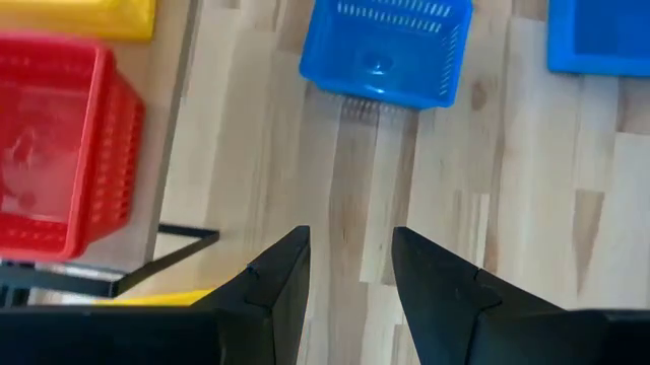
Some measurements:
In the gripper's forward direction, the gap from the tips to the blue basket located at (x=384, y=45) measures 31.9 cm.
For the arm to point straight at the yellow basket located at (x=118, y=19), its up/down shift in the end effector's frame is 8.5 cm up.
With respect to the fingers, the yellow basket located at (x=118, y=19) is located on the left.
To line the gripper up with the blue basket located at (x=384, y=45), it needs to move 5.5 cm to the right.
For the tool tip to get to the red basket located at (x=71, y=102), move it 19.0 cm to the left, 3.2 cm up and 13.7 cm forward.
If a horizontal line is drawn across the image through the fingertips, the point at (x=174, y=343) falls below it.
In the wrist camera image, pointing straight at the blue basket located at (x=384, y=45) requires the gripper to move up.
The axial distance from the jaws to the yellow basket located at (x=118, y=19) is 14.1 cm.
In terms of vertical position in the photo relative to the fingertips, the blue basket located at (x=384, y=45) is further up.
